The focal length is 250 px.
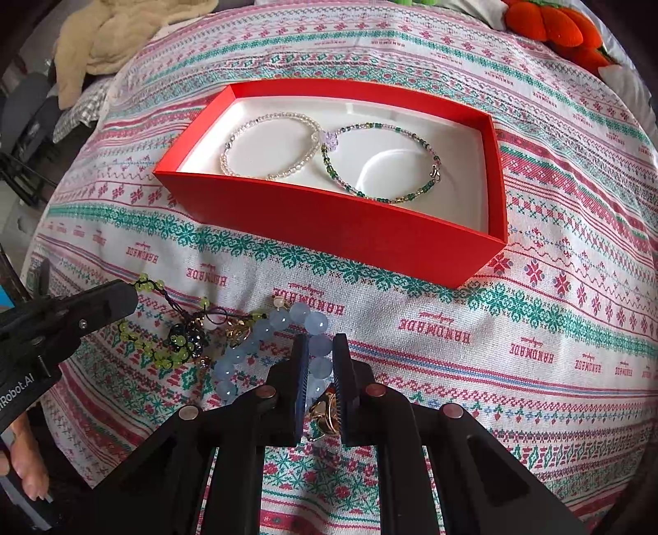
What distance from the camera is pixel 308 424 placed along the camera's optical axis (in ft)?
0.391

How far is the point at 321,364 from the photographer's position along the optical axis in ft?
0.395

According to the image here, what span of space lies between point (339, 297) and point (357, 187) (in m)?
0.058

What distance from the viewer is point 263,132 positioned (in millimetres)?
138

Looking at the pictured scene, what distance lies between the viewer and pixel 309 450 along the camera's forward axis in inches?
4.51

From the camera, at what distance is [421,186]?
0.376ft

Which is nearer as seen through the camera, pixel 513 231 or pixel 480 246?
pixel 480 246

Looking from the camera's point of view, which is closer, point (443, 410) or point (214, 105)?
point (443, 410)

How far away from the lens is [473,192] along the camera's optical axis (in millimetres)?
103

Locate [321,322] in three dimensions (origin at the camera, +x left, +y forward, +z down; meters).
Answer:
(0.000, 0.129, 0.023)

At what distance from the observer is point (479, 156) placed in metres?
0.108

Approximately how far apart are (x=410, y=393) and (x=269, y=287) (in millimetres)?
97

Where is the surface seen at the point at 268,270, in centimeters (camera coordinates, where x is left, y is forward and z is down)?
(3.0, 14.3, -0.4)

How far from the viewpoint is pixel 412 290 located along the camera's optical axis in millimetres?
129

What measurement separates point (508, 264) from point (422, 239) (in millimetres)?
77

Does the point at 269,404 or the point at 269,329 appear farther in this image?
the point at 269,329

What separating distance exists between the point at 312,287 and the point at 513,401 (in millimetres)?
142

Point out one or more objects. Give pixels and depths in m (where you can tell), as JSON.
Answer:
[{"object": "red box", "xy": [329, 222], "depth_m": 0.110}, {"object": "pale blue bead bracelet", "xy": [287, 324]}, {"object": "clear beaded bracelet", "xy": [267, 144]}, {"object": "green bead bracelet", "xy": [148, 350]}, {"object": "green beaded bracelet", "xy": [382, 161]}, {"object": "orange plush", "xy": [554, 29]}]
